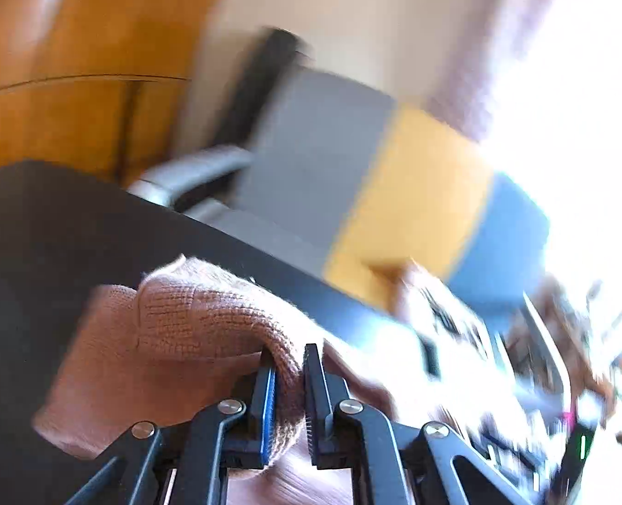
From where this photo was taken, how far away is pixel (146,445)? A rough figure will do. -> 52 millimeters
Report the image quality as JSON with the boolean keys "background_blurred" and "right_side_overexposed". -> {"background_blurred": true, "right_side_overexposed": true}
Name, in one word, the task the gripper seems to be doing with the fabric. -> Folding
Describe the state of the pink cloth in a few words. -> Bunched up between the gripper's fingers
